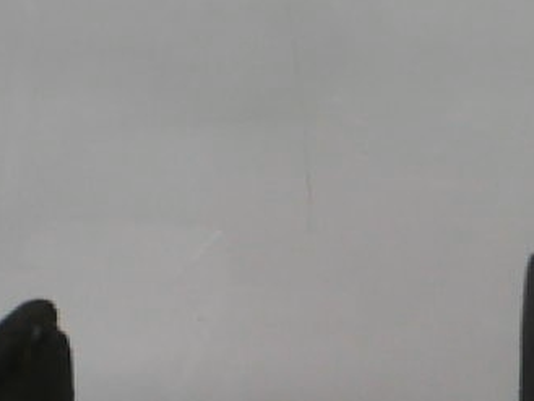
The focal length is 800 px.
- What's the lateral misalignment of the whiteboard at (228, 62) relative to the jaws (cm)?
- Left 2.8 centimetres.
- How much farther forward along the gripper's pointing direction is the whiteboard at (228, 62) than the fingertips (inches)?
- 8.6 inches.
